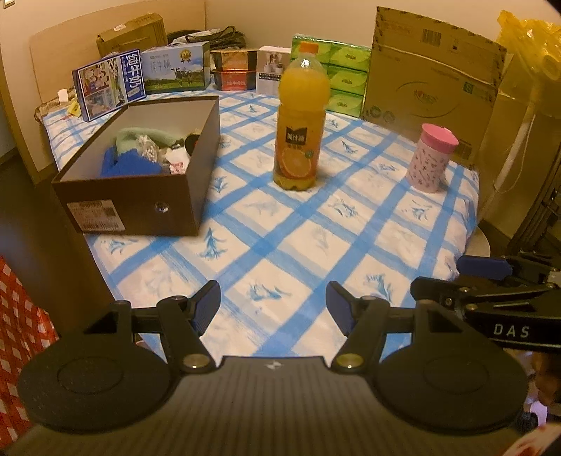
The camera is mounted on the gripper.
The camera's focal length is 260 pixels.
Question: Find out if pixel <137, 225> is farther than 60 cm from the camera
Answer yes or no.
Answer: No.

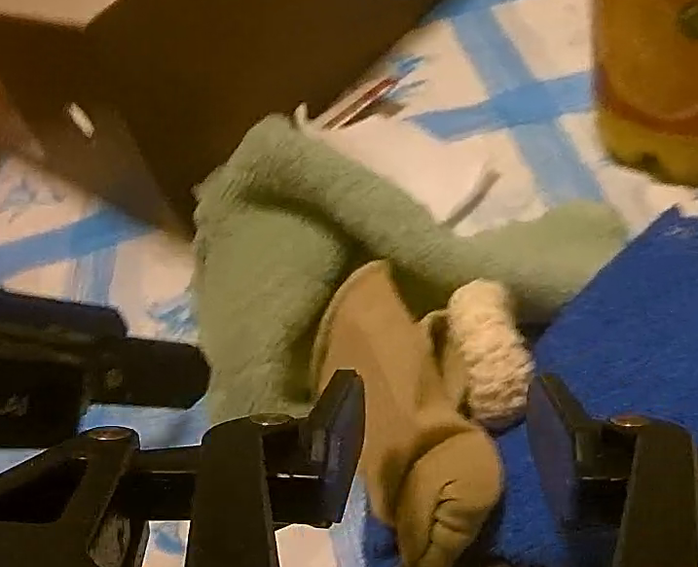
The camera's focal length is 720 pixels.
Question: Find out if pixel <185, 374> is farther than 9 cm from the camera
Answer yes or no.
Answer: Yes.

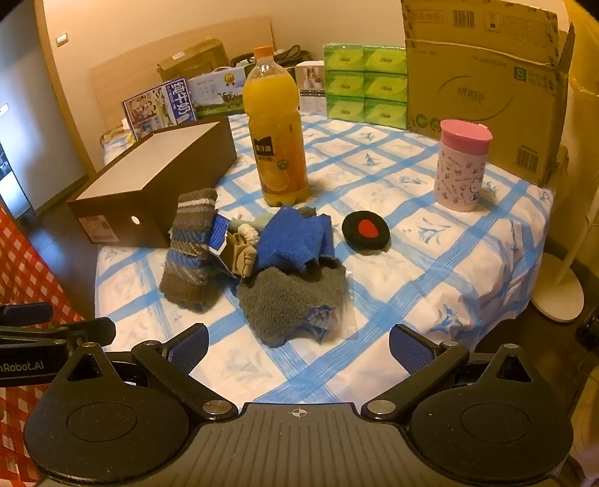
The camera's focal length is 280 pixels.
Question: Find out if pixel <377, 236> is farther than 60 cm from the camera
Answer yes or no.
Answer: No.

